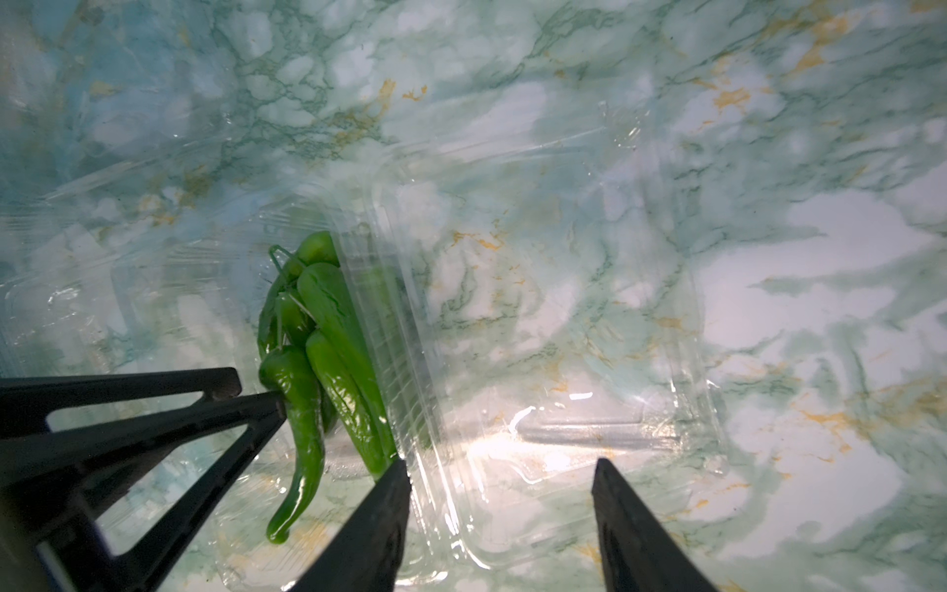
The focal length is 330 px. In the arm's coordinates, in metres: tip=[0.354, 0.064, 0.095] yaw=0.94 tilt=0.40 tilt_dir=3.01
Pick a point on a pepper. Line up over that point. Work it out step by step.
Pepper: at (287, 375)
Spot straight below the gripper: (520, 374)
Gap right in the picture ≈ -0.107 m
Gap up in the picture ≈ 0.005 m
Picture right, in the arm's axes = (cos(yaw), sin(yaw)) = (cos(0.94), sin(0.94)) = (0.590, 0.808)
Picture up, in the arm's axes = (-sin(yaw), cos(yaw)) = (-0.808, 0.590)
Move = gap right × picture right + gap up × picture up = -0.107 × (0.590, 0.808) + 0.005 × (-0.808, 0.590) = (-0.067, -0.084) m
Target = tip + move = (0.354, 0.064) + (-0.067, -0.084) = (0.287, -0.020) m
Distance to move = √((-0.067)² + (-0.084)²) = 0.107 m
Lined up to begin with (within 0.02 m)? 0.107 ≥ 0.02, so no
